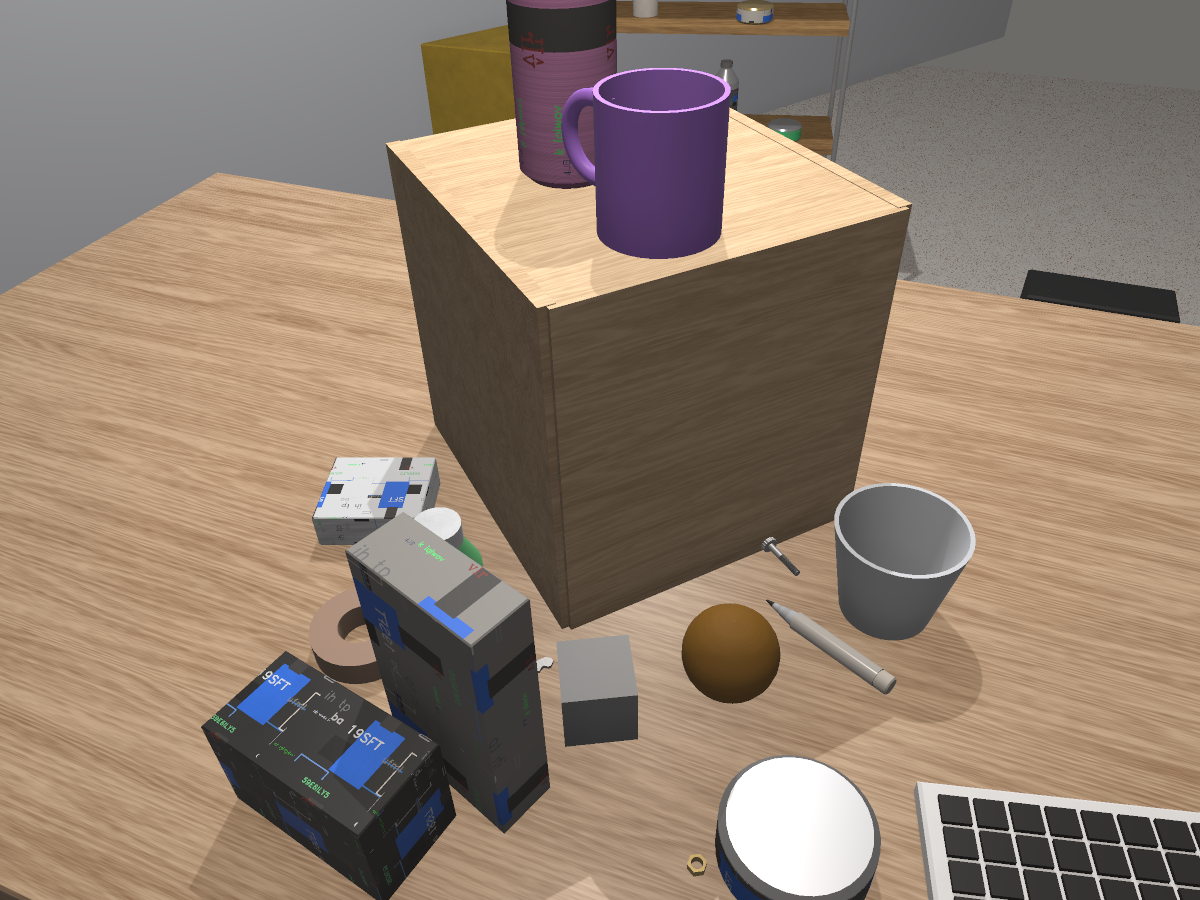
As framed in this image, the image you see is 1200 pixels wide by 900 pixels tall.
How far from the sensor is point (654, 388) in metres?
0.535

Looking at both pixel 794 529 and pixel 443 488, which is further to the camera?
pixel 443 488

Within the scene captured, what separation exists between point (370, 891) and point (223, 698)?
179mm

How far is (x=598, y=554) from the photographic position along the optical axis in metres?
0.597

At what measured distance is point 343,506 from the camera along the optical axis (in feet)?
2.262

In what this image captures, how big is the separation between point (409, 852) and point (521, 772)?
7.2 centimetres

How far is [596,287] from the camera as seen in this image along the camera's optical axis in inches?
19.09

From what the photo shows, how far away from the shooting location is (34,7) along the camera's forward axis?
2.278 meters

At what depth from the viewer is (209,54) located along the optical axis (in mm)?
2570

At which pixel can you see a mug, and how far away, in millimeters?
(654, 159), 472 millimeters

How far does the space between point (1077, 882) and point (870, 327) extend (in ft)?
1.102

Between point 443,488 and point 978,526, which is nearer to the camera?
point 978,526

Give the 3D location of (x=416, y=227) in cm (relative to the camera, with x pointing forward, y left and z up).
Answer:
(64.7, 13.0, 15.8)

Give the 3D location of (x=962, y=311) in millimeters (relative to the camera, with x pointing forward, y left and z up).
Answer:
(941, -374, 143)

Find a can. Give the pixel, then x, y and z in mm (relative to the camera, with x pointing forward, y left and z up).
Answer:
(796, 833), at (476, -103, -200)

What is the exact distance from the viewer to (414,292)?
72.0 centimetres

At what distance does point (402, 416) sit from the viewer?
824 millimetres

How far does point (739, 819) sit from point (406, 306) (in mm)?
667

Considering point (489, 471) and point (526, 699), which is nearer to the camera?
point (526, 699)
